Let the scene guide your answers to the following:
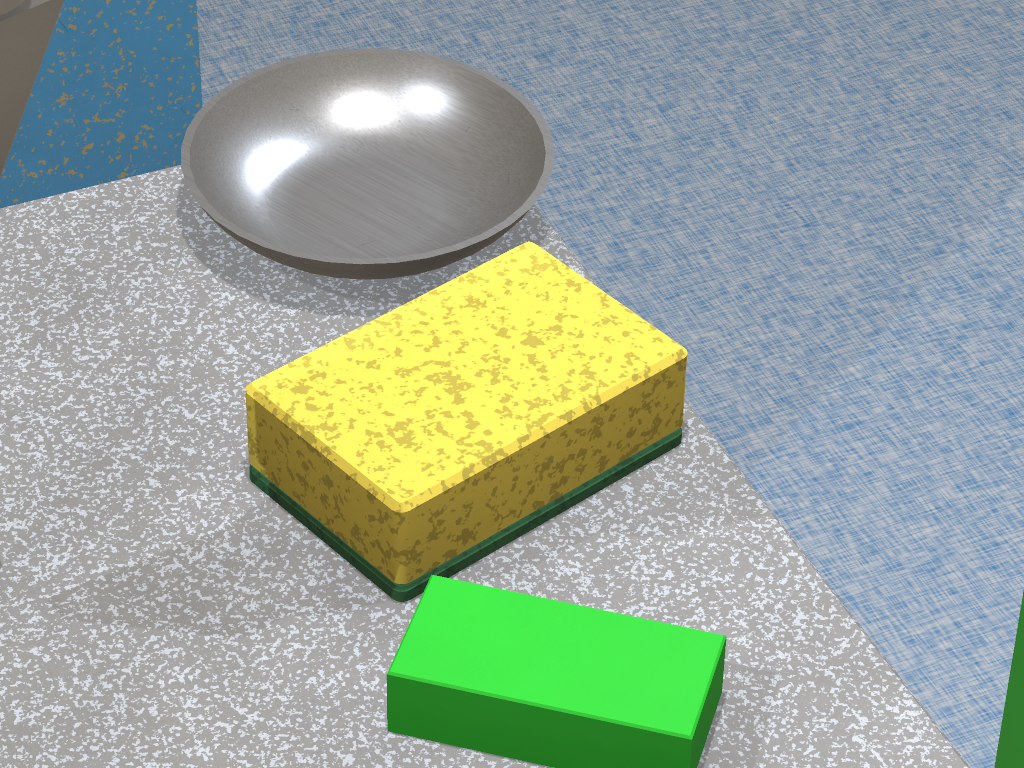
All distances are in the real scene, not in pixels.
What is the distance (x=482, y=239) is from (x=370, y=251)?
4.9cm

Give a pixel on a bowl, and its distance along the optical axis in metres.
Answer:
[367,161], 1.066 metres

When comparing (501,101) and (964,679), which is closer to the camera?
(501,101)

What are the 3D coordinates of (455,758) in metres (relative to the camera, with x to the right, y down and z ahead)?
(-0.016, 0.103, 0.854)

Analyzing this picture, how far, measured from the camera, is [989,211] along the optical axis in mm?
2516

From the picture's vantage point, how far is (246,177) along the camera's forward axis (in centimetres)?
104.9

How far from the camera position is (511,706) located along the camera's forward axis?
0.841 metres

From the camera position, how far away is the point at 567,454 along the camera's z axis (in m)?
0.919

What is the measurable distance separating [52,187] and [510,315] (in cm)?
55.3

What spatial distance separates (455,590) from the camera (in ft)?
2.861

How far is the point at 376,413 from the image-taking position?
0.909m

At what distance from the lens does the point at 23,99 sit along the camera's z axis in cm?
77.5

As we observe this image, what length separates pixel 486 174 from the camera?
1054 millimetres

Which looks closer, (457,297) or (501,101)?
(457,297)

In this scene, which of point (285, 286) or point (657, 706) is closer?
point (657, 706)

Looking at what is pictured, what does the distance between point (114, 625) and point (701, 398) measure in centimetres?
145.8

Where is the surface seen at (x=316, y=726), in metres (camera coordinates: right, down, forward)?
(-0.054, 0.095, 0.863)

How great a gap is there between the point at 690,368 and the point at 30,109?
1006 mm

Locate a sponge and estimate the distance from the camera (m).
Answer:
(465, 418), 0.908 m
